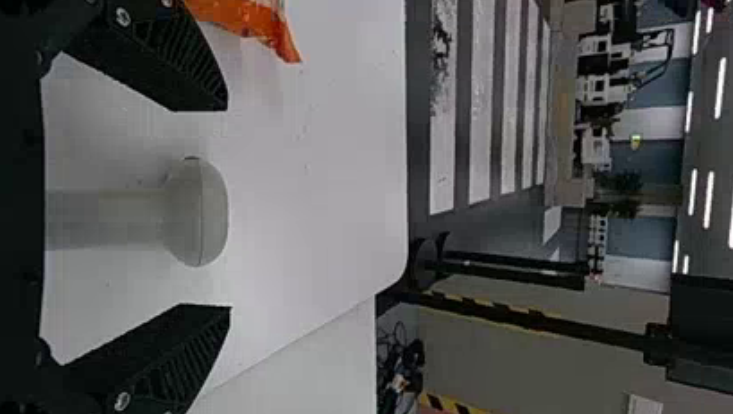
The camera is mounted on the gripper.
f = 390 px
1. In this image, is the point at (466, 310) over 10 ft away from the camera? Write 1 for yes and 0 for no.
0
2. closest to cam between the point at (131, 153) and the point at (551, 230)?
the point at (131, 153)
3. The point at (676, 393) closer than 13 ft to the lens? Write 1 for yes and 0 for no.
1
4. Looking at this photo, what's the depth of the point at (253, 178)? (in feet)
1.1 ft
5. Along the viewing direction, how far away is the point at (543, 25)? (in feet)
16.9 ft
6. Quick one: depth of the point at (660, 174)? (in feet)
39.4 ft
